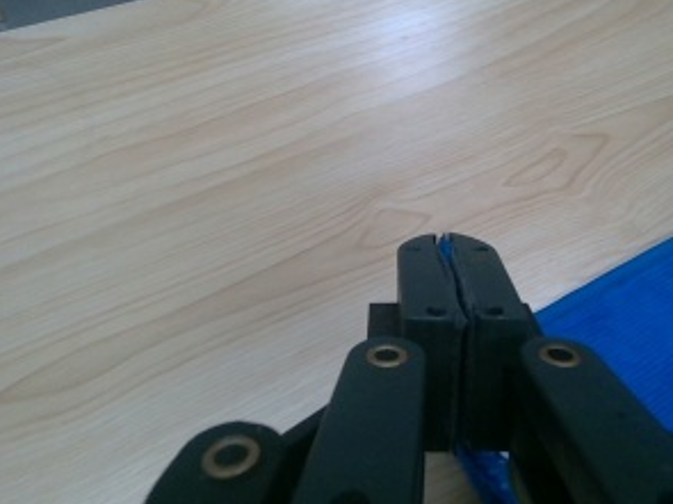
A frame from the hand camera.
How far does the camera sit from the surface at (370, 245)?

18.8 centimeters

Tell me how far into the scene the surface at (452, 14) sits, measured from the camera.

26.3 centimeters

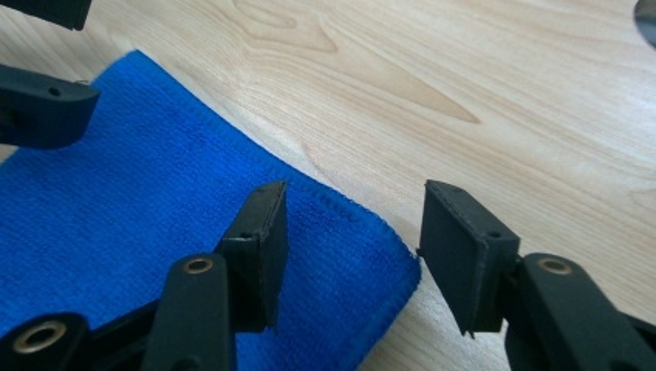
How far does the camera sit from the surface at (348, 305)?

9.4 centimeters

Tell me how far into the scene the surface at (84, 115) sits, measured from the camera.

10.3 centimeters

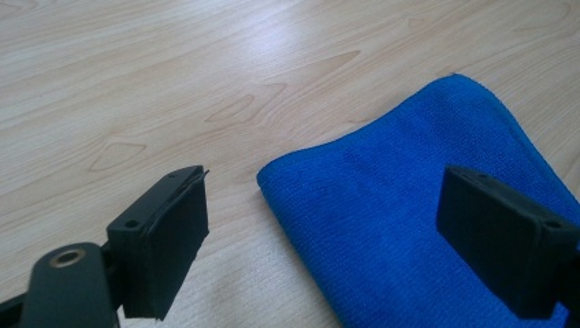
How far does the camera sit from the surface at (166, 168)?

16.5 centimeters

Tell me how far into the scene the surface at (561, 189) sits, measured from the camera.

15.7 centimeters

